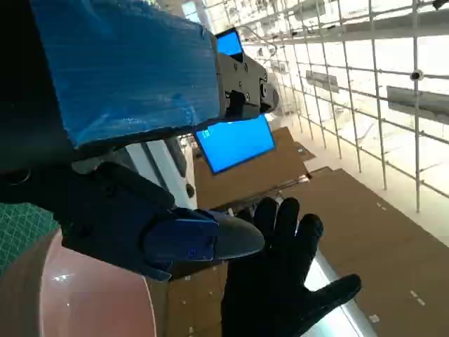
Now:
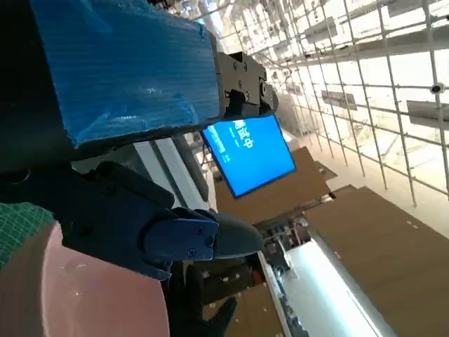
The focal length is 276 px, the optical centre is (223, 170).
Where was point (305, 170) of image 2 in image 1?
[285, 151]
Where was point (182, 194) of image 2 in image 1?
[159, 168]
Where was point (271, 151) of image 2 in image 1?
[252, 129]
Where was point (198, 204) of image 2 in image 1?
[176, 180]
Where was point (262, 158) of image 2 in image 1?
[242, 135]
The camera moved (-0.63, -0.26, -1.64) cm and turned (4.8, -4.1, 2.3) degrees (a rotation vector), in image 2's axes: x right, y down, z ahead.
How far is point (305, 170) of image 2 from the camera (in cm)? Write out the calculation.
In image 1: (285, 151)
Lens distortion: small
Without the rotation = (285, 151) rotated by (-4.8, 4.1, -2.3) degrees = (306, 171)
Parallax in x = 306 - 305 = 1 px, too small to triangulate
Depth by eye ~ 311.9 cm
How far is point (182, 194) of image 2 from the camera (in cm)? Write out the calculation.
In image 1: (159, 168)
Lens distortion: small
Without the rotation = (159, 168) rotated by (-4.8, 4.1, -2.3) degrees = (180, 193)
Parallax in x = 180 - 182 = -2 px, too small to triangulate
Depth by eye ~ 112.1 cm
